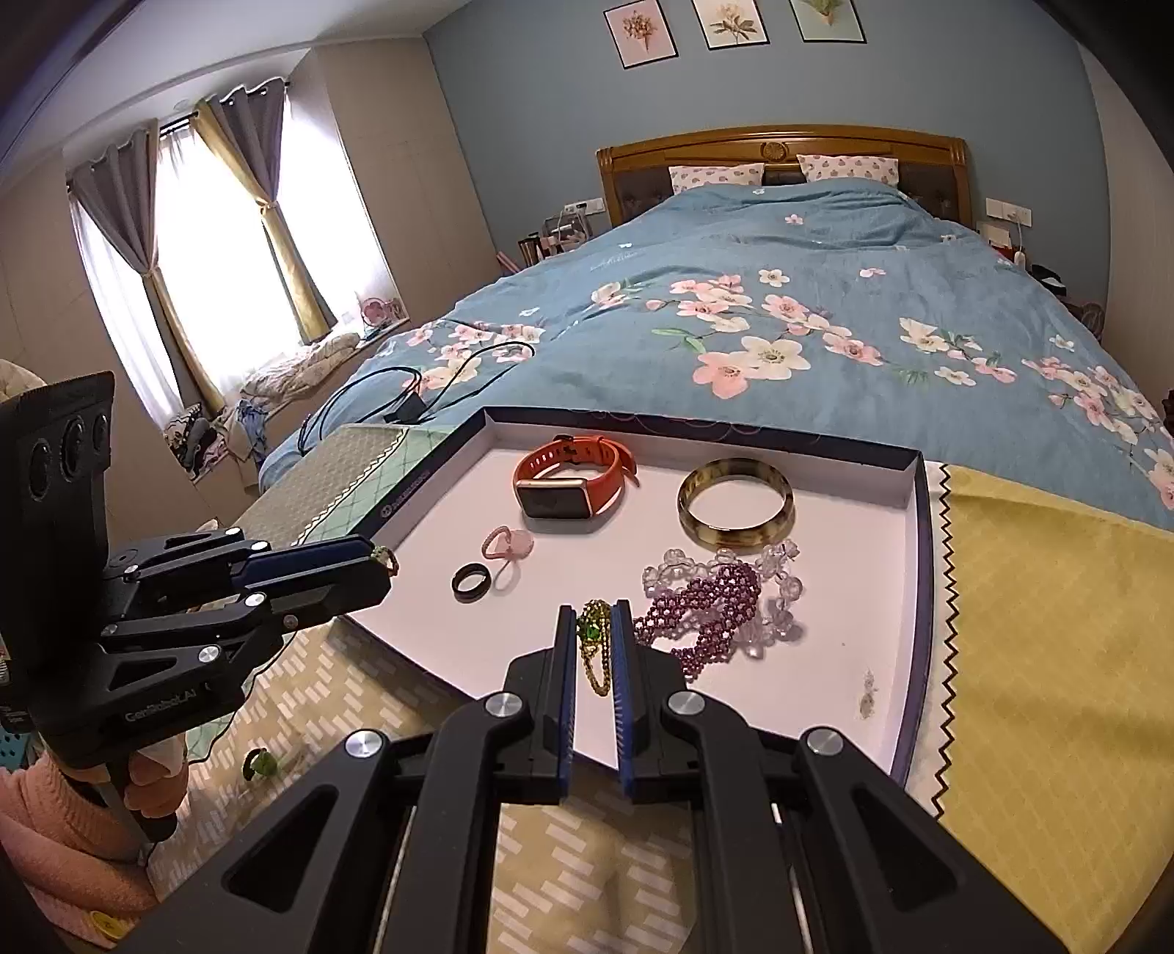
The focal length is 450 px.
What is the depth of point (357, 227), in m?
1.882
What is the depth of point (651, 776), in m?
0.067
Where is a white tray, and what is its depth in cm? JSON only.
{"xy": [862, 610], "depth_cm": 16.7}
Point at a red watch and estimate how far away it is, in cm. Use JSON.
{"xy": [548, 498], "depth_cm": 24.9}
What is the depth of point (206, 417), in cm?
159.4
